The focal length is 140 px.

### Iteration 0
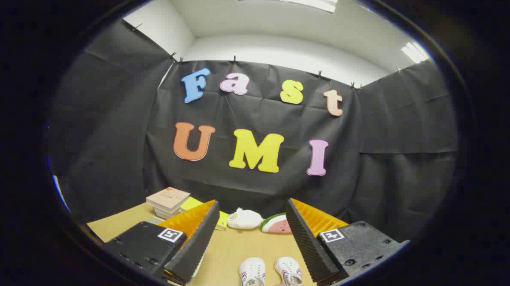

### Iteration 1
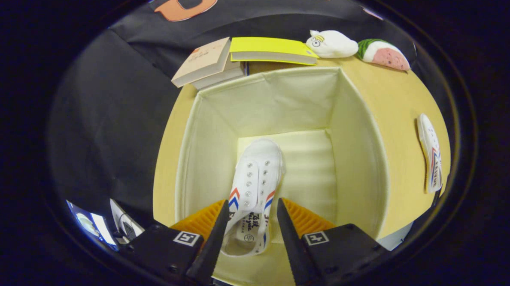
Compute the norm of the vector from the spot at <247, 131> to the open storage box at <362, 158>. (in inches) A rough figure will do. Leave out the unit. 8
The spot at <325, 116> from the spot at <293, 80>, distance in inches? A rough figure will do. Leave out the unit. 4
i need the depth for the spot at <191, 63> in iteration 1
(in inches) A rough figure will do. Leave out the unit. 13
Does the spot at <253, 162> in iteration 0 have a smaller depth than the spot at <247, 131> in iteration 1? no
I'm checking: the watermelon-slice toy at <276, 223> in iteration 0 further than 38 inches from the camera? no
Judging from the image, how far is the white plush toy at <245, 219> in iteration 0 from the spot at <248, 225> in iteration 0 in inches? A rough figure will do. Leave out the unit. 2
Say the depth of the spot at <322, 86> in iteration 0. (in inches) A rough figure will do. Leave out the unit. 40
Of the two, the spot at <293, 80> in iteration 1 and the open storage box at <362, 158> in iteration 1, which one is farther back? spot at <293, 80> in iteration 1
